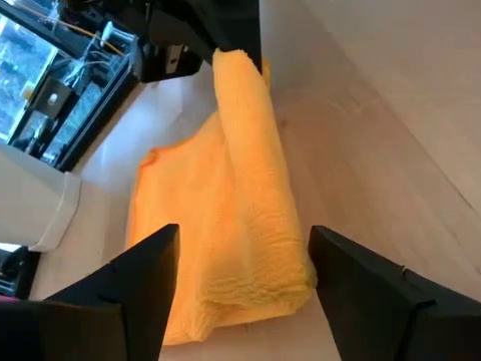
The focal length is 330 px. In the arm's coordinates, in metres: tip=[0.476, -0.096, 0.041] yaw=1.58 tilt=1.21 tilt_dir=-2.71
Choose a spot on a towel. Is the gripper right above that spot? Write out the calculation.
Towel: at (211, 187)
Spot straight below the gripper: (263, 247)
Gap right in the image ≈ -0.057 m
Gap up in the image ≈ 0.075 m
Image right, in the arm's axes = (cos(yaw), sin(yaw)) = (cos(1.58), sin(1.58)) = (-0.009, 1.000)
Image up, in the arm's axes = (-sin(yaw), cos(yaw)) = (-1.000, -0.009)
Move = gap right * image right + gap up * image up = -0.057 * (-0.009, 1.000) + 0.075 * (-1.000, -0.009) = (-0.074, -0.058) m
New position = tip + move = (0.476, -0.096) + (-0.074, -0.058) = (0.402, -0.154) m
Length of the move = sqrt((-0.074)^2 + (-0.058)^2) = 0.094 m
Lined up (within 0.02 m)? 0.094 >= 0.02, so no
